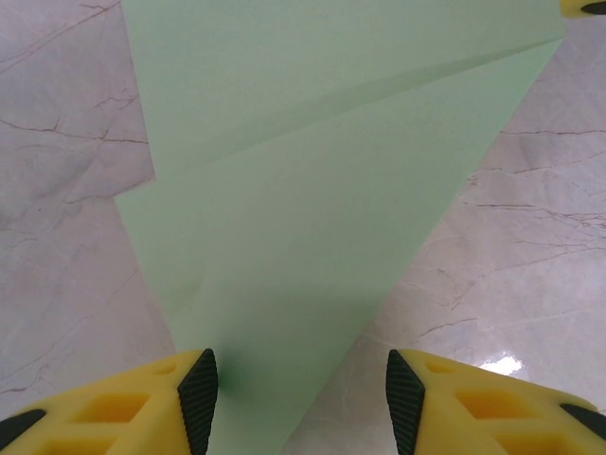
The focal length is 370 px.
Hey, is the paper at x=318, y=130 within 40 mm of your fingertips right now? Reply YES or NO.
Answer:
NO
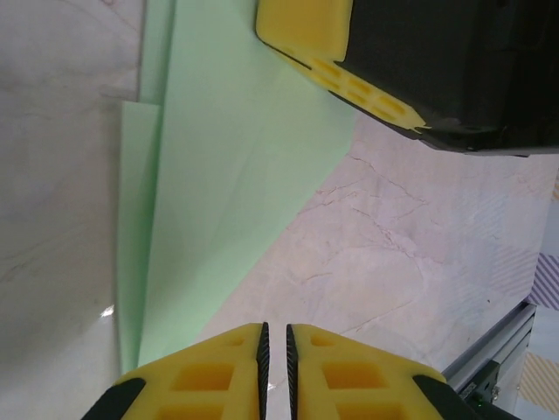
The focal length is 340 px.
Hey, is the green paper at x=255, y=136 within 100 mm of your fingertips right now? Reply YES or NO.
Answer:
YES
